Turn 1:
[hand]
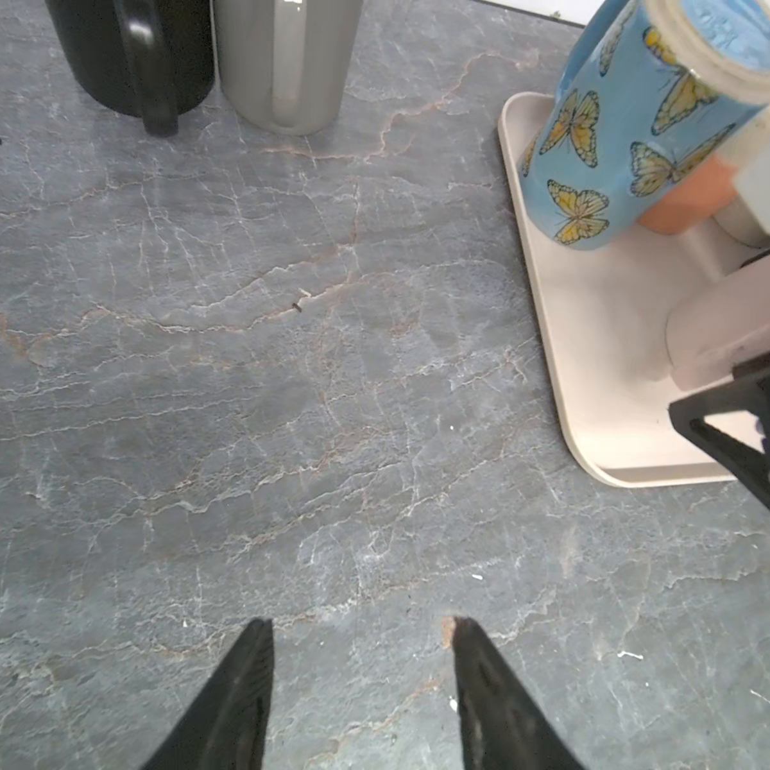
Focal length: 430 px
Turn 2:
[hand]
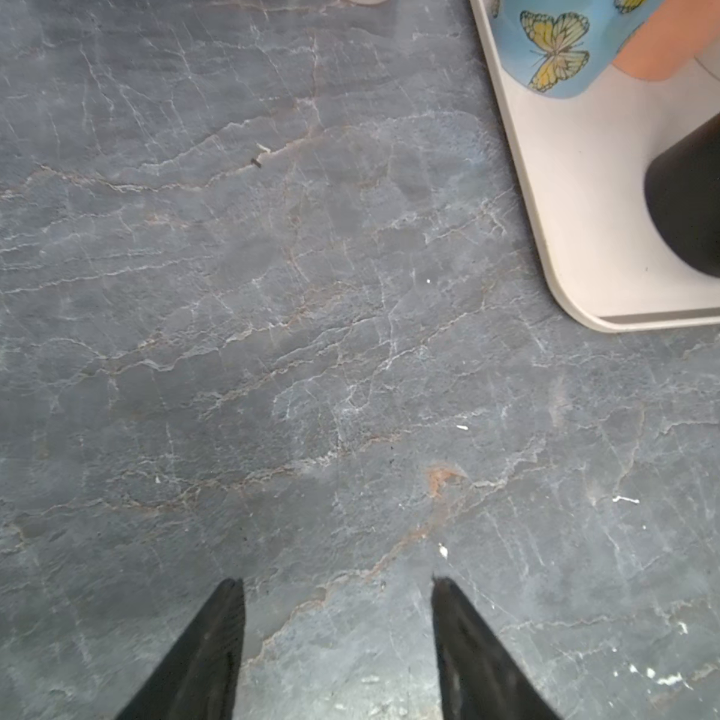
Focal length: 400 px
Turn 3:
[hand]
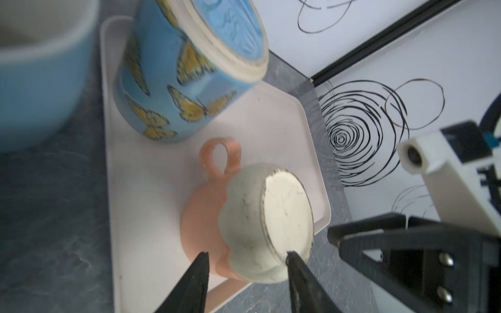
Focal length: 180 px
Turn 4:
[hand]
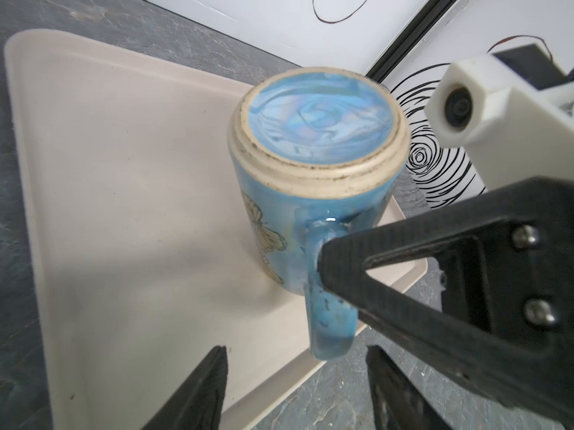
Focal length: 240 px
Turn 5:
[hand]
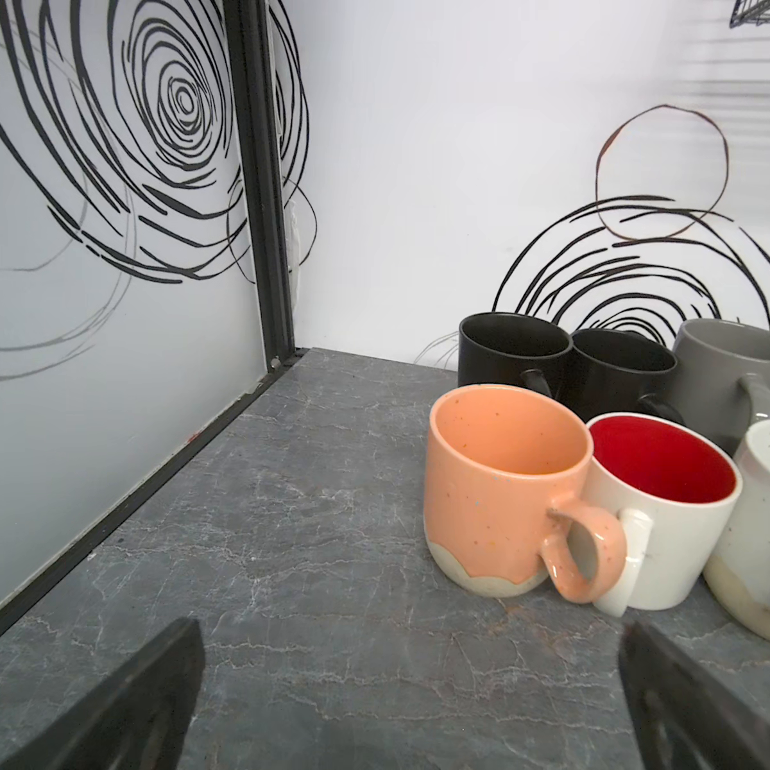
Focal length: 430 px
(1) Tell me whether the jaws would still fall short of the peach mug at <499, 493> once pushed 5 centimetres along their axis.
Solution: yes
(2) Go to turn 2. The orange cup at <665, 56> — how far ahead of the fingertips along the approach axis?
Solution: about 26.2 centimetres
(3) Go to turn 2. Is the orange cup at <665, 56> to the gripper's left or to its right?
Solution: right
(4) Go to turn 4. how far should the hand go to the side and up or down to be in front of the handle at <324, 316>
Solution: right 1.1 centimetres, up 1.8 centimetres
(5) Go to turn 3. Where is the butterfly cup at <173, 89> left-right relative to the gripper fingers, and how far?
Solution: left 4.7 centimetres
